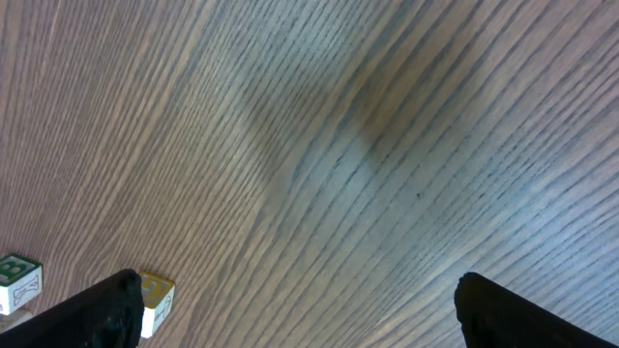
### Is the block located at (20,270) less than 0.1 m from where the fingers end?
no

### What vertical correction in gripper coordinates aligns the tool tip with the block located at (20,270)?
down 0.109 m

